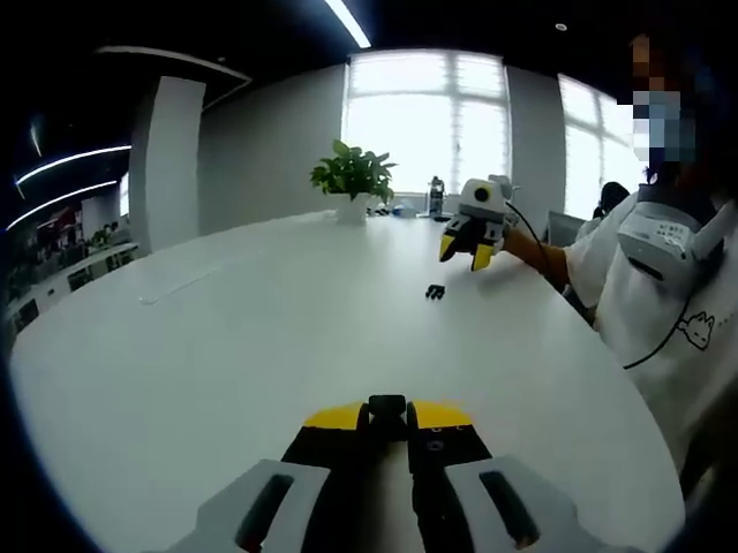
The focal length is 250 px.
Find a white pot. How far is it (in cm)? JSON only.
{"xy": [352, 212], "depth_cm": 98.1}
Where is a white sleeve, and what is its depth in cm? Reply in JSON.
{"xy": [590, 267], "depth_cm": 34.4}
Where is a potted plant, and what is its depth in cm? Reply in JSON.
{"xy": [358, 175], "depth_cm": 94.8}
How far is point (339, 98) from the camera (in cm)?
206.2
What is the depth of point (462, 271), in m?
0.40
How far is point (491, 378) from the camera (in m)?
0.16
